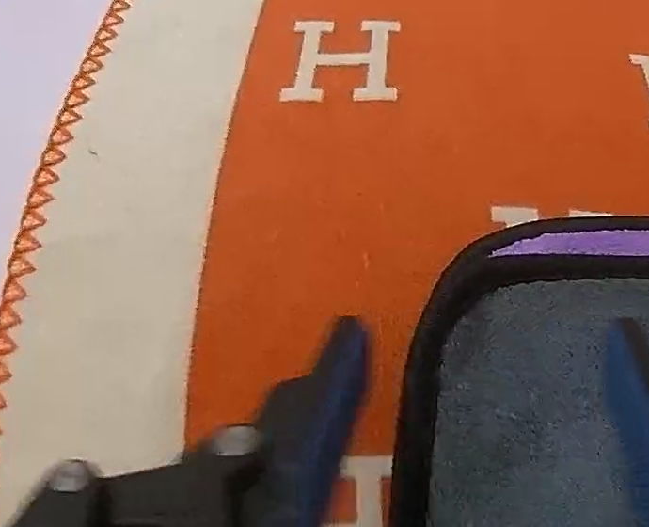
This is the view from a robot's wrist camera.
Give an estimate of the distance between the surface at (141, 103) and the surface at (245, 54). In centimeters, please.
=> 4.8 cm
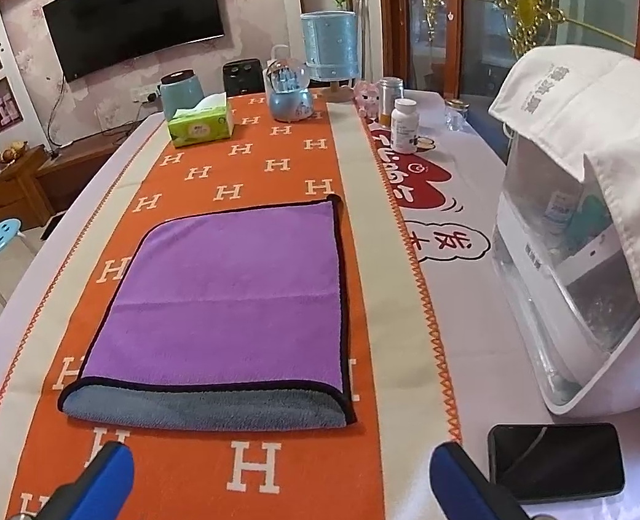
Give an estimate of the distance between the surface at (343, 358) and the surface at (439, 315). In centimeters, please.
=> 12.5 cm
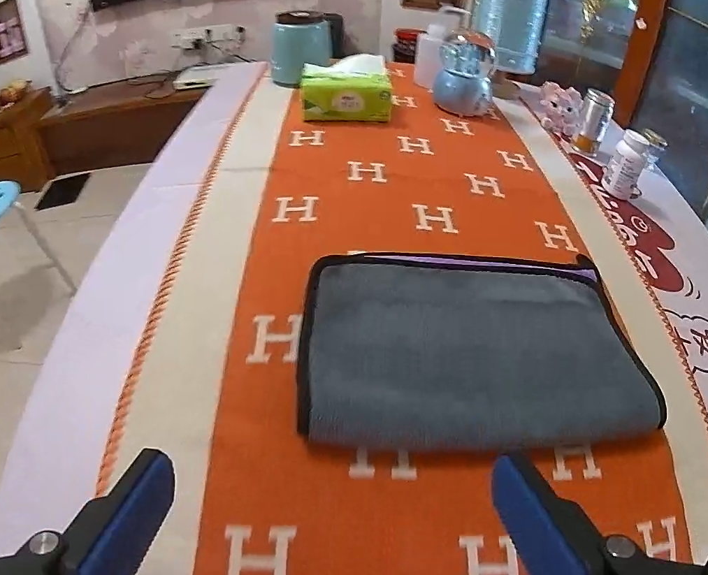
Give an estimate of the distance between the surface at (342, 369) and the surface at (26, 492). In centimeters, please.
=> 26.5 cm
